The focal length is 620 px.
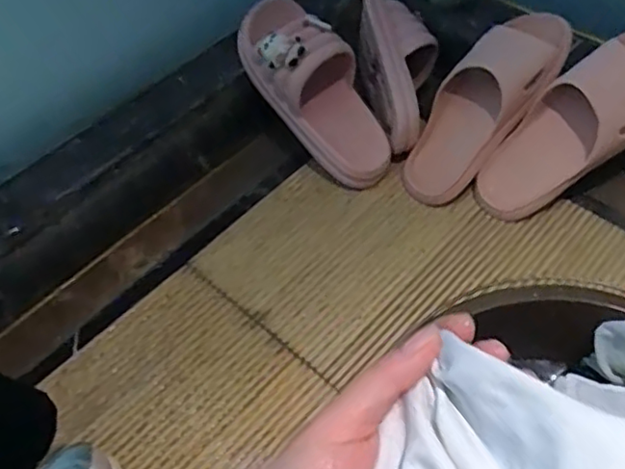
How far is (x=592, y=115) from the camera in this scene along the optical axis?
2.114 feet

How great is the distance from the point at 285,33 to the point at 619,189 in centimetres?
43.4

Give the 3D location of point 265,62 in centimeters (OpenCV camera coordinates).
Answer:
(-5.2, -19.6, 71.5)

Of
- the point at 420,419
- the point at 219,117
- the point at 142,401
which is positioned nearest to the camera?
the point at 420,419

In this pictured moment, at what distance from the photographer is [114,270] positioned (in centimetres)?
74.0

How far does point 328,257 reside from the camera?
0.687 meters

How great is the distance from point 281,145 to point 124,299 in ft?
0.923

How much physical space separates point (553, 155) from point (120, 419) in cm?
52.1

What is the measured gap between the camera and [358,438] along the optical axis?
0.238m

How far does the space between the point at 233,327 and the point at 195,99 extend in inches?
10.96

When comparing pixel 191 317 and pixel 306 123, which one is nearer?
pixel 191 317

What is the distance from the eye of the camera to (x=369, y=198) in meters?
0.740

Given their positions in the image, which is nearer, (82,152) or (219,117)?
(82,152)

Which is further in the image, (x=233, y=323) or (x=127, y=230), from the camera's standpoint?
(x=127, y=230)

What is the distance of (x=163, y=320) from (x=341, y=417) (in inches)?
18.04

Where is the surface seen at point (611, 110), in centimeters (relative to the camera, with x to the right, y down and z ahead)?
(31.6, -13.2, 63.3)

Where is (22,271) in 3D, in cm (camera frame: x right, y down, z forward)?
(-30.0, 3.8, 67.7)

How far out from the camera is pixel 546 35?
2.280 ft

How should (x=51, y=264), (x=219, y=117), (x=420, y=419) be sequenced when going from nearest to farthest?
(x=420, y=419)
(x=51, y=264)
(x=219, y=117)

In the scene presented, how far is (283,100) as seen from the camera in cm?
73.5

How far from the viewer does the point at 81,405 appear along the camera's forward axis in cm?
61.5

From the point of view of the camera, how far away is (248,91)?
78.5cm

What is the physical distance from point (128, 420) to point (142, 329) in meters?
0.097
